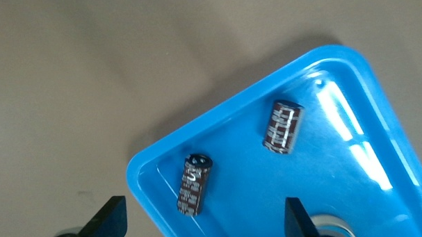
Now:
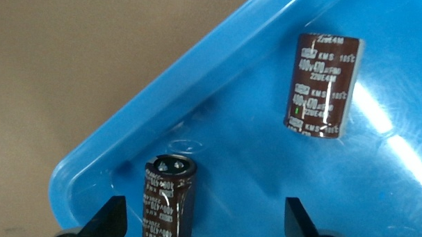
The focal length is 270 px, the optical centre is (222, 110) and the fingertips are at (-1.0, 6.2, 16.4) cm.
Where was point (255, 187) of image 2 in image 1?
[243, 175]
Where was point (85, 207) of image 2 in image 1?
[145, 180]
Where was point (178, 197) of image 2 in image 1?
[203, 177]
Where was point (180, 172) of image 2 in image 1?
[204, 164]
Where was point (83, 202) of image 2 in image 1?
[145, 178]
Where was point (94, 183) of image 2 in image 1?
[151, 167]
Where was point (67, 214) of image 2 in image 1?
[136, 184]
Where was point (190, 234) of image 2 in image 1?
[204, 199]
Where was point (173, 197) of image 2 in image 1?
[200, 177]
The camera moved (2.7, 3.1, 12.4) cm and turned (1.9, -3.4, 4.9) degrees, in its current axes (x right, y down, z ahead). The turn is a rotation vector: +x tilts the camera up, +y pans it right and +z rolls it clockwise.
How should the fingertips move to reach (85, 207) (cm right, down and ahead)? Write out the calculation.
Same point in image 1: (145, 180)
Lens distortion: small
Corrected for the turn = (145, 180) rotated by (-1.9, 3.4, -4.9) degrees = (168, 194)
Shift in x = 168 - 85 = 83 px
Pixels from centre = 168 - 222 = -54 px
Depth = (focal length * move right - pixels from centre * move ahead) / shift = (270 * 2.7 - (-54) * 12.4) / 83 = (729 - (-669.6)) / 83 = 1398.6 / 83 = 16.9 cm
Right of the camera ≈ -8.7 cm
Down from the camera ≈ 6.2 cm
From the fingertips = (right, down, depth) - fingertips = (-8.7, 6.2, 16.9) - (-1.0, 6.2, 16.4) = (-7.7, 0.0, 0.5) cm
Between the fingers? no
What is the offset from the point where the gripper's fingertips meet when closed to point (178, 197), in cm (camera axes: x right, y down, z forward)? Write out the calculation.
Same point in image 1: (203, 177)
Lens distortion: small
Corrected for the turn = (203, 177) rotated by (-1.9, 3.4, -4.9) degrees = (225, 187)
Shift in x = 225 - 178 = 47 px
Pixels from centre = 225 - 222 = 3 px
Depth = (focal length * move right - pixels from centre * move ahead) / shift = (270 * 2.7 - 3 * 12.4) / 47 = (729 - 37.2) / 47 = 691.8 / 47 = 14.7 cm
Right of the camera = (x - centre x) * depth / focal length = (178 - 222) * 14.7 / 270 = -2.4 cm
Down from the camera = (y - centre y) * depth / focal length = (197 - 110) * 14.7 / 270 = 4.7 cm
From the fingertips = (right, down, depth) - fingertips = (-2.4, 4.7, 14.7) - (-1.0, 6.2, 16.4) = (-1.4, -1.5, -1.7) cm
Between the fingers? maybe
